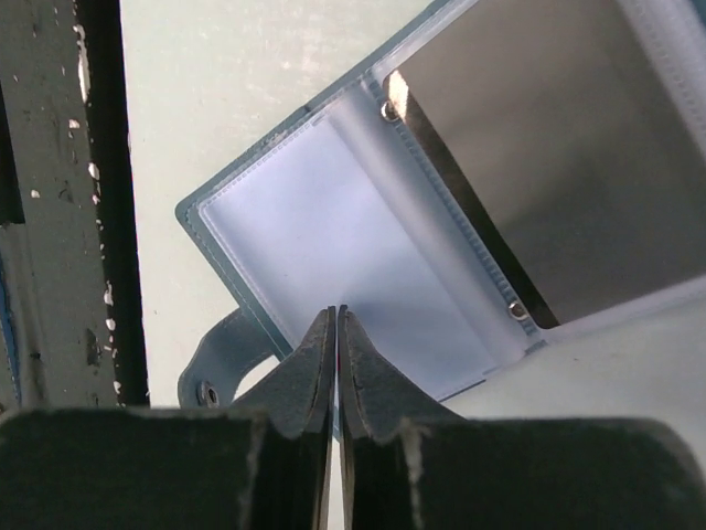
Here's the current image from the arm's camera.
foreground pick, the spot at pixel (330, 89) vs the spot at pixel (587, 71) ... the spot at pixel (587, 71)
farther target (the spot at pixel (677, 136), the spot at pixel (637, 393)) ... the spot at pixel (637, 393)
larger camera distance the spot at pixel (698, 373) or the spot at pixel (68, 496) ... the spot at pixel (698, 373)
